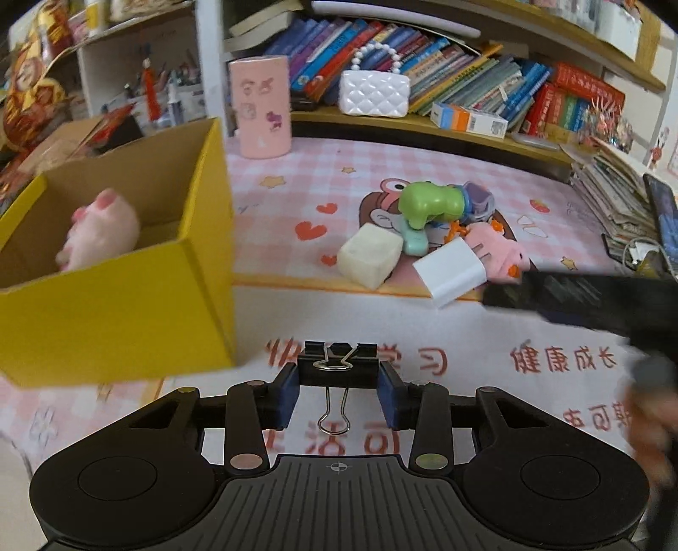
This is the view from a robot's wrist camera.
Q: Estimate the camera's range to the white quilted purse at (375, 93).
(1) 47.9 cm
(2) 27.8 cm
A: (1) 47.9 cm
Q: Between the pink cup at (261, 112) and the black binder clip at (337, 368), which is further from where the shot was taken?
(1) the pink cup
(2) the black binder clip
A: (1) the pink cup
Q: How far is the yellow box at (115, 310) from me, looking through this camera?
(1) 14.5 cm
(2) 9.4 cm
(3) 6.1 cm
(4) 4.0 cm
A: (1) 14.5 cm
Q: Would you say the pink plush at (100, 231) or pixel (299, 144) is farther from the camera?
(1) the pink plush at (100, 231)
(2) pixel (299, 144)
A: (2) pixel (299, 144)
Q: Estimate the distance from the camera to pixel (98, 323).
(1) 25.2 cm
(2) 14.8 cm
A: (2) 14.8 cm
Q: whats closer to the camera pixel (351, 411) or the charger at (450, 271)
(1) pixel (351, 411)
(2) the charger at (450, 271)
A: (1) pixel (351, 411)
